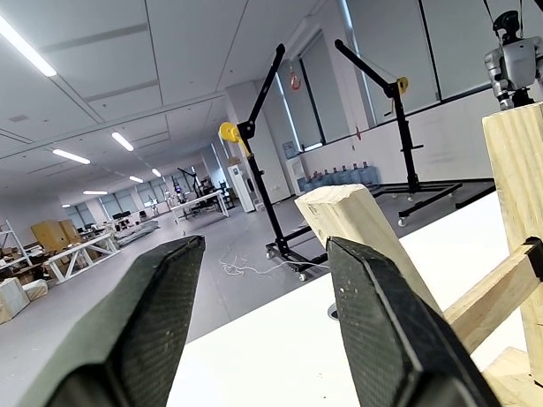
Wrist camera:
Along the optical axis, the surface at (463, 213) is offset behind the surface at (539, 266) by 421 millimetres.
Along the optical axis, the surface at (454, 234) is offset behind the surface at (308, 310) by 84 millimetres.
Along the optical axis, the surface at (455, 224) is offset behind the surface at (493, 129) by 358 millimetres.
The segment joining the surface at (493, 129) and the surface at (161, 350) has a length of 249 millimetres.
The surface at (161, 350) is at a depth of 64 millimetres.
